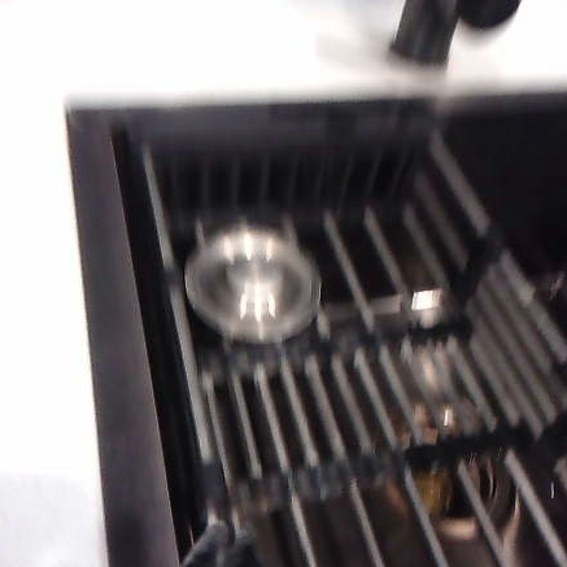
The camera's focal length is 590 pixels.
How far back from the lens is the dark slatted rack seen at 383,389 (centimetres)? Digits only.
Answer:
35.9
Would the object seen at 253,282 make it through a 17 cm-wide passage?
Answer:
yes
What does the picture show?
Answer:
A blurry view of a dark sink set in a white counter, with a slatted rack and a round shiny object in it.
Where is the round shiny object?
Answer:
It is on the slatted rack in the dark sink.
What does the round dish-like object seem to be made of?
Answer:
Shiny metal
